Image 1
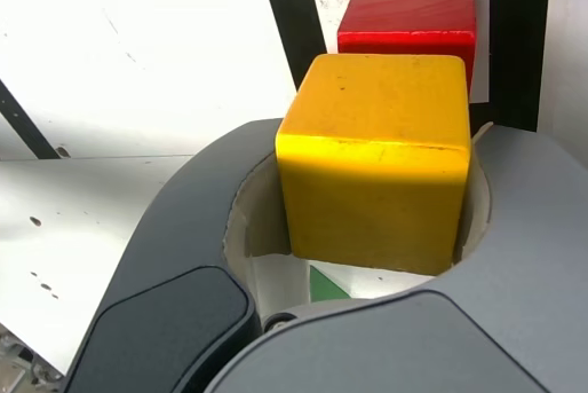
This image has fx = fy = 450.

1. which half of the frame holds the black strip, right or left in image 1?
left
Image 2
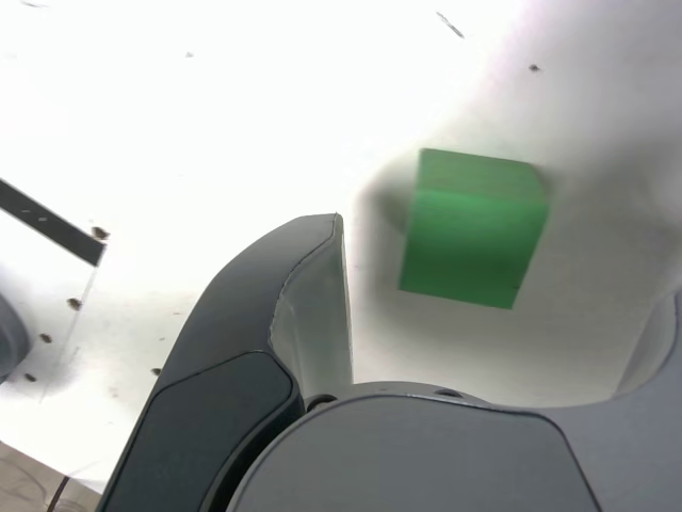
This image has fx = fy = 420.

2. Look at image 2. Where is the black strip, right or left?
left
